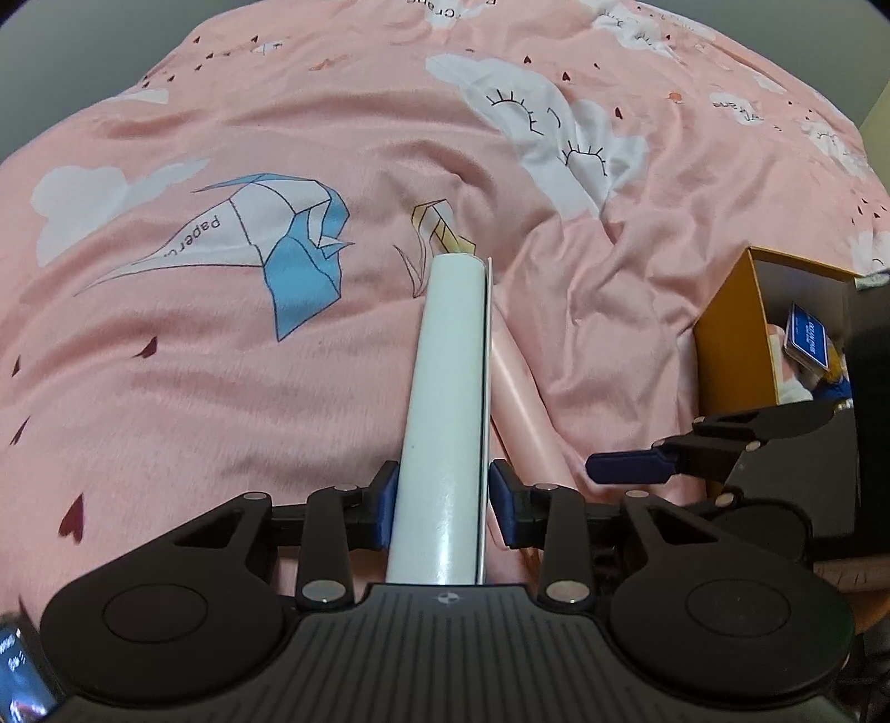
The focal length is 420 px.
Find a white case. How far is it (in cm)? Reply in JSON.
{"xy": [445, 422], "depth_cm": 13.0}
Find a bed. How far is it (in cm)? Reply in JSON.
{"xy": [277, 389], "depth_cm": 14.2}
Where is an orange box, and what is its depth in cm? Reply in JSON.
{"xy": [735, 338], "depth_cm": 23.0}
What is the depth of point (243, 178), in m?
0.182
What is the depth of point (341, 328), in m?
0.171
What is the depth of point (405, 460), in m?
0.128
